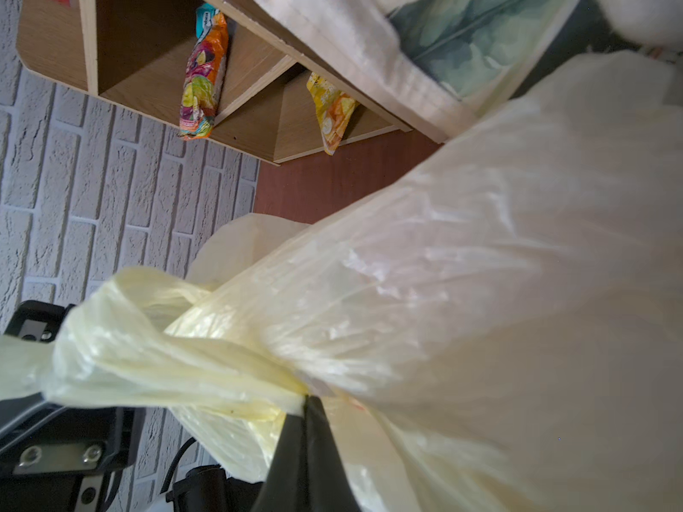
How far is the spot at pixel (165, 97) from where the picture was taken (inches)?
Roughly 16.6 inches from the viewpoint.
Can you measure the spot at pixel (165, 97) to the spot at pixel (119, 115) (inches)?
Somewhere around 7.7 inches.
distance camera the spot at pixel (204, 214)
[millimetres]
Somewhere near 652 millimetres.
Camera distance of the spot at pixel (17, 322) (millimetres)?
130 millimetres.
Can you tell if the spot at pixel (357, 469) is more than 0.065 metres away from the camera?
yes
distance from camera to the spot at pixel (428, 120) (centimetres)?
That's 13.6 centimetres.
